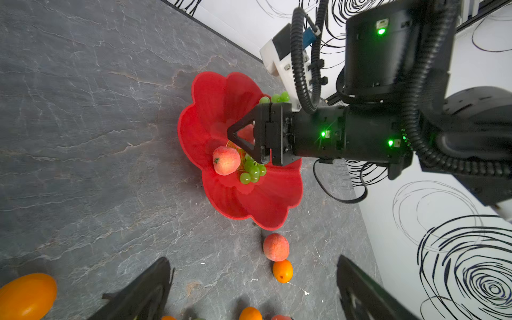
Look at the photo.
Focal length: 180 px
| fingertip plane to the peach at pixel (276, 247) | 5.1 in. |
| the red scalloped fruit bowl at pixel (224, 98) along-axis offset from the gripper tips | 10.5 in. |
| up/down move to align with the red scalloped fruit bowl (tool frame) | Up: 1.5 in. |
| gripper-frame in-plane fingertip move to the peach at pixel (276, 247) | Right: 1.4 in and down: 5.9 in. |
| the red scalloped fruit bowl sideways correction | Left: 2.0 in. |
